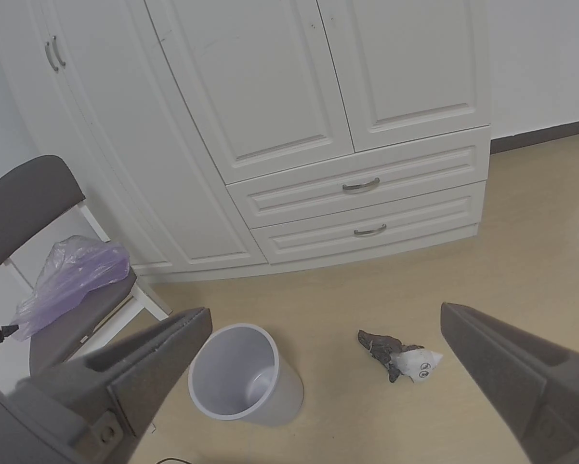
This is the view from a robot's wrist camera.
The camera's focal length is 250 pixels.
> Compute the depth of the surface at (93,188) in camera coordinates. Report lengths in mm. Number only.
847
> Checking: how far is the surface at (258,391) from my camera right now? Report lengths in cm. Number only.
70
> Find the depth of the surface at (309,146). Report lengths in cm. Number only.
63
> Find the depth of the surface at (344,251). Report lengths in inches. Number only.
35
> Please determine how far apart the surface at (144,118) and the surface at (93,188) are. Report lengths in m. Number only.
0.44
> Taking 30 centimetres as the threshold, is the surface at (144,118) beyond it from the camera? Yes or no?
Yes.
